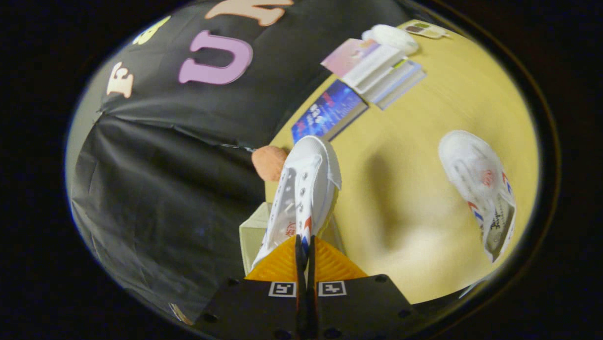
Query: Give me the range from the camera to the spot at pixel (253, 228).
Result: About 15.4 in.
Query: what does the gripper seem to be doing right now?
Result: It seems to be picking up or placing a white shoe.
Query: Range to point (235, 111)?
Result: About 27.2 in.
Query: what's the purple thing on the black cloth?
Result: It's a letter U.
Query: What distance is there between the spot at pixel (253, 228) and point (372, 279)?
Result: About 15.2 in.
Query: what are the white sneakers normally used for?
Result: wearing on your feet
